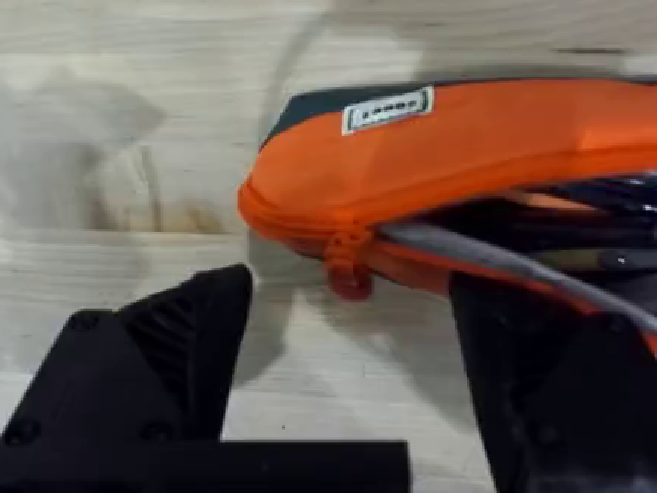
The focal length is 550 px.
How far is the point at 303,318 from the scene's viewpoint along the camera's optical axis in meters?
0.297

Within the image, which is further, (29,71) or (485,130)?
(29,71)

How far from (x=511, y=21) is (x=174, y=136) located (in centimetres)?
17.0

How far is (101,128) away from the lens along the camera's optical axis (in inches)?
11.28

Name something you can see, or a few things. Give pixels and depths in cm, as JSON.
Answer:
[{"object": "pens", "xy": [642, 241], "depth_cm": 21.8}]

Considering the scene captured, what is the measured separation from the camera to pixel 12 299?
325 mm

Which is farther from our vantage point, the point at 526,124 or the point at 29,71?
the point at 29,71

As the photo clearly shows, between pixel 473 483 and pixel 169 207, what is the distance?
226 millimetres

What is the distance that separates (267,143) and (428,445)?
18.8cm

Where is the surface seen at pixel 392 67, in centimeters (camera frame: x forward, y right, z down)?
(25.3, 3.0, -8.3)

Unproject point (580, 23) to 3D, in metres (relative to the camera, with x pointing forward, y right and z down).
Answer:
(0.235, 0.110, -0.097)

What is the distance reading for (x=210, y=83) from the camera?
0.271m

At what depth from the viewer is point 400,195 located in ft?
0.641

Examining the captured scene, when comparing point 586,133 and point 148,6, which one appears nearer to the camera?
point 586,133

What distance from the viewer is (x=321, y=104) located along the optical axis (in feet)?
0.804

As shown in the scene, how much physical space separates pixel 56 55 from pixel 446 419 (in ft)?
0.911

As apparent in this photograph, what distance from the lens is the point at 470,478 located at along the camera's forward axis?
1.009 ft

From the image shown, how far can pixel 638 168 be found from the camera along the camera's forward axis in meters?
0.153
